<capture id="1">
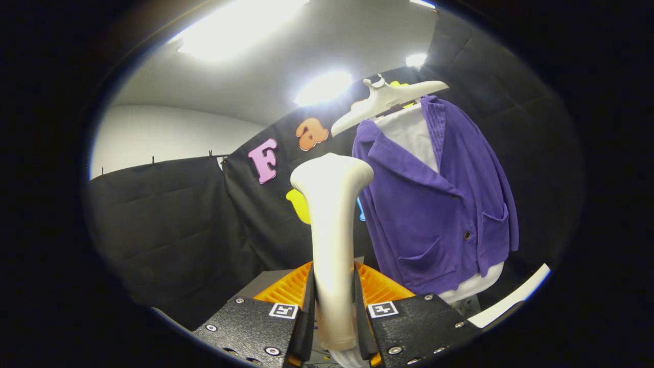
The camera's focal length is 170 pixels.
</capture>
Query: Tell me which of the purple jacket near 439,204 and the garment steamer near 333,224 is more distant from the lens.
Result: The purple jacket.
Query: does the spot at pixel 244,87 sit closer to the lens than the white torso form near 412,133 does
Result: No.
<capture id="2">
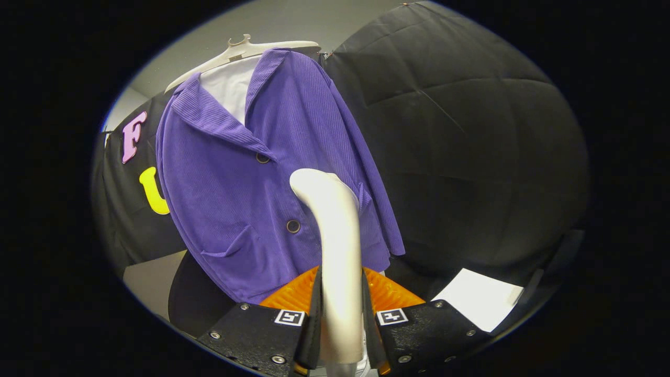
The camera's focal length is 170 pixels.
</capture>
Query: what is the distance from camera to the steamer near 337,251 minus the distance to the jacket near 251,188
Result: -0.113 m.
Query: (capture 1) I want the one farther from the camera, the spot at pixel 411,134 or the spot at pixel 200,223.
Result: The spot at pixel 200,223.
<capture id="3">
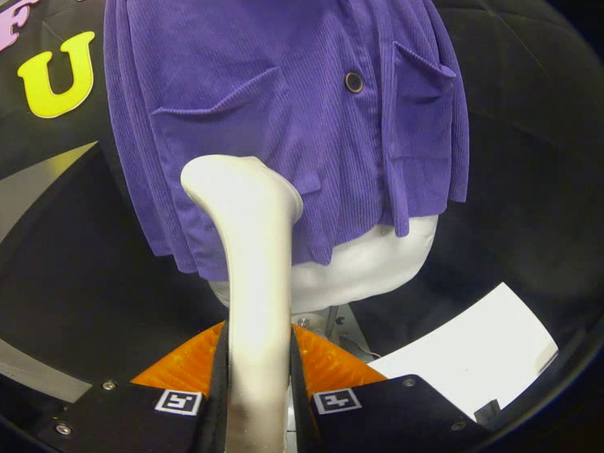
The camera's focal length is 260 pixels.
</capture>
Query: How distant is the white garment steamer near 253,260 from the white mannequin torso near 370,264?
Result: 0.242 m.
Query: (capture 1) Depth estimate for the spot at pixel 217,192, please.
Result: 1.078 m.
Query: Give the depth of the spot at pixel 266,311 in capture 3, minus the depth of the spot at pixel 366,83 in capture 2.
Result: -0.580 m.
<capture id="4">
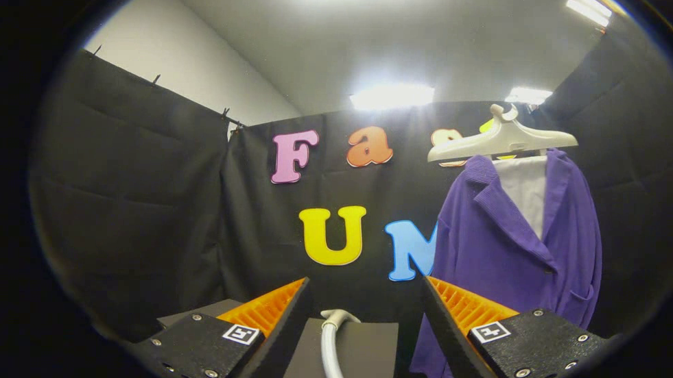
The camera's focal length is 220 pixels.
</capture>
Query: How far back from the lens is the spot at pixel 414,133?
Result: 1.037 m.
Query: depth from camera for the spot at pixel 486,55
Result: 1.620 m.
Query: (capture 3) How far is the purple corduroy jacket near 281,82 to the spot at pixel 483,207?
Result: 0.716 m.
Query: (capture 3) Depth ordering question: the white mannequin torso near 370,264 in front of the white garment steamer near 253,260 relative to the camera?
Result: No.
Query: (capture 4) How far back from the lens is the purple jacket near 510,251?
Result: 0.295 m.
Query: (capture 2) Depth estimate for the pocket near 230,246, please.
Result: 0.215 m.
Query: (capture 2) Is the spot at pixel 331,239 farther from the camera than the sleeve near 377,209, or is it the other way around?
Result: The sleeve near 377,209.
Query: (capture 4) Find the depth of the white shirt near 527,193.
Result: 0.314 m.
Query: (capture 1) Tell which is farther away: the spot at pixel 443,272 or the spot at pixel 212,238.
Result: The spot at pixel 212,238.
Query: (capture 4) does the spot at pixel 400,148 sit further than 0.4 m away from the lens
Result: Yes.
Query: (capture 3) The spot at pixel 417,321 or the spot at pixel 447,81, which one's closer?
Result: The spot at pixel 447,81.
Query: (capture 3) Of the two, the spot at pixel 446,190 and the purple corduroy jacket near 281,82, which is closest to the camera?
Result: The purple corduroy jacket near 281,82.
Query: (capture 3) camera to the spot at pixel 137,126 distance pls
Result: 0.195 m.
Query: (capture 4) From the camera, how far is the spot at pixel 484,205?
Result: 0.321 m.
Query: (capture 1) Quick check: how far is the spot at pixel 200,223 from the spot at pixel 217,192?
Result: 0.331 m.
